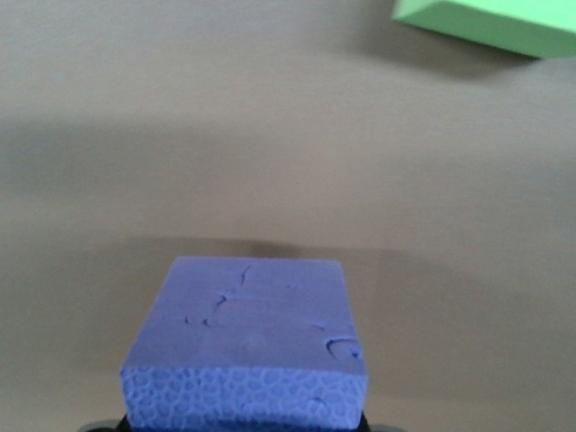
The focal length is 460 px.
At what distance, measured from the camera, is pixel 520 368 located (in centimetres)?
22.0

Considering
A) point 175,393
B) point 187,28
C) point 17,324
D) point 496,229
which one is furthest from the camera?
point 17,324

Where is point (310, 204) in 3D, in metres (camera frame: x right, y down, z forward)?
(0.010, -0.005, 0.198)

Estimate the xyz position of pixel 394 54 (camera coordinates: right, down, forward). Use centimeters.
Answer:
(4.1, -6.2, 17.8)

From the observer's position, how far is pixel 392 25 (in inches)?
6.89

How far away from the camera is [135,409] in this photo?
0.354ft

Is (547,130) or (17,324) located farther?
(17,324)

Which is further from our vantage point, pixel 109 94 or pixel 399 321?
pixel 399 321

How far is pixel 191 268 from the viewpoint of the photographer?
0.157 metres

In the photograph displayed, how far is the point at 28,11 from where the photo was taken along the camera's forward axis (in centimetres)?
17.8

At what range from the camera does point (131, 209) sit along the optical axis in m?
0.202

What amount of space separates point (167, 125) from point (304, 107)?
0.188 ft

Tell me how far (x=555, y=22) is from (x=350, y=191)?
3.74 inches

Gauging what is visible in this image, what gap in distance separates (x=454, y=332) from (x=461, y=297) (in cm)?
1.9

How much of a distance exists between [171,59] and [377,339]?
0.155 metres

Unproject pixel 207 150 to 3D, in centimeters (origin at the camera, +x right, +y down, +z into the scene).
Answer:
(-3.4, -2.7, 19.3)

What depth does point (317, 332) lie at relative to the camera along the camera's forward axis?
0.396 ft

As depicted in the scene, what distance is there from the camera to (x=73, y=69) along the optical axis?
0.606ft

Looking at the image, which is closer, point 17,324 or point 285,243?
point 285,243

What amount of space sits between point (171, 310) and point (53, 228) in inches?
4.33

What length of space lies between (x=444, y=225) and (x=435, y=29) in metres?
0.079

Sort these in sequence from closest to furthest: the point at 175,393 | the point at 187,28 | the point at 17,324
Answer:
the point at 175,393 → the point at 187,28 → the point at 17,324

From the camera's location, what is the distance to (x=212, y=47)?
18.0cm
